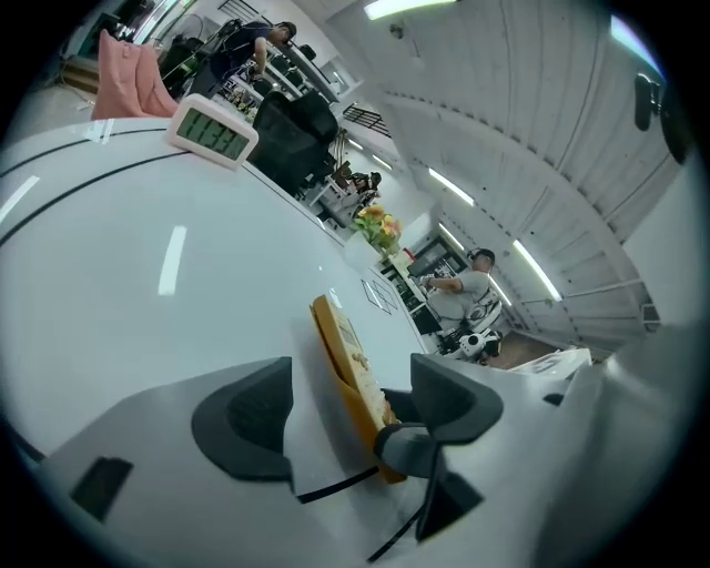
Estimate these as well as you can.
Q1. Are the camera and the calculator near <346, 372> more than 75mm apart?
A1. yep

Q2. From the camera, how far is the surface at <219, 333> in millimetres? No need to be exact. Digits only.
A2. 90

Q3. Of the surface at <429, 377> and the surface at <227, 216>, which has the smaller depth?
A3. surface at <429, 377>

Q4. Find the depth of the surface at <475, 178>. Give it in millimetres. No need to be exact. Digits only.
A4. 2479

